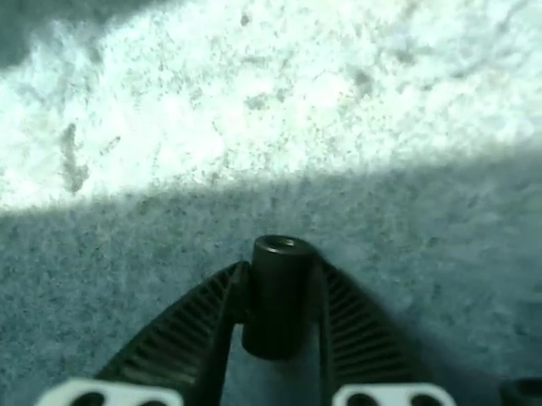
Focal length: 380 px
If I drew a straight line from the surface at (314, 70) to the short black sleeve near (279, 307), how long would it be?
0.072 m
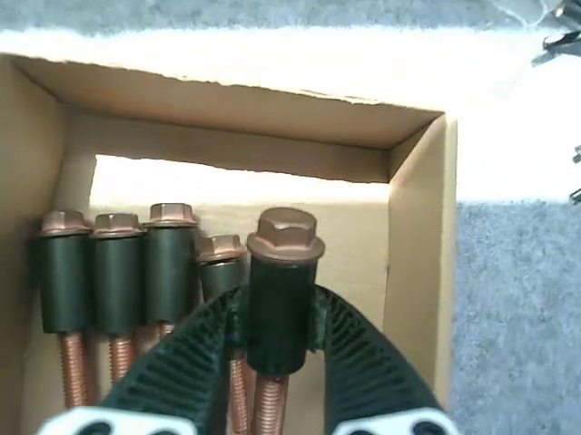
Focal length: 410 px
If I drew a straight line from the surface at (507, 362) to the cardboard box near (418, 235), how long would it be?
0.083 m
